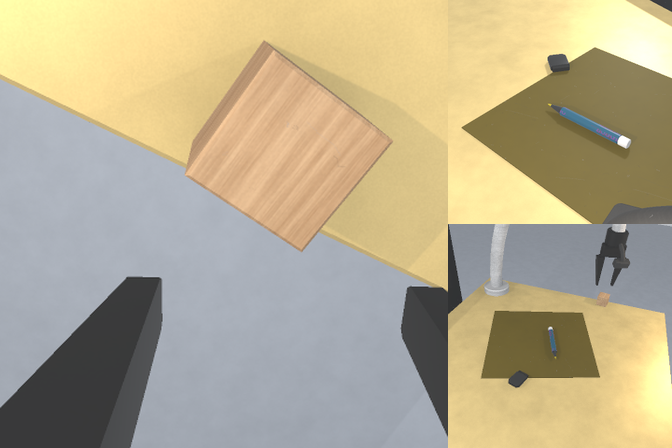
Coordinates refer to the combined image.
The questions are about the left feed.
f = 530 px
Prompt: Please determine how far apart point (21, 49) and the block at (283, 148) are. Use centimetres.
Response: Estimated: 8.3 centimetres.

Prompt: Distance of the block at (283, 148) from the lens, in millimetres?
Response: 126 millimetres.

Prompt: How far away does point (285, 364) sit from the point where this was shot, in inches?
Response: I'd say 39.4 inches.

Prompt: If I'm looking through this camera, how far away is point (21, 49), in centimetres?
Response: It's about 15.2 centimetres away.

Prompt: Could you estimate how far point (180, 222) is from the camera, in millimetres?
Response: That's 890 millimetres.

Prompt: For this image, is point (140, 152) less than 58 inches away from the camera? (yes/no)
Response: Yes.

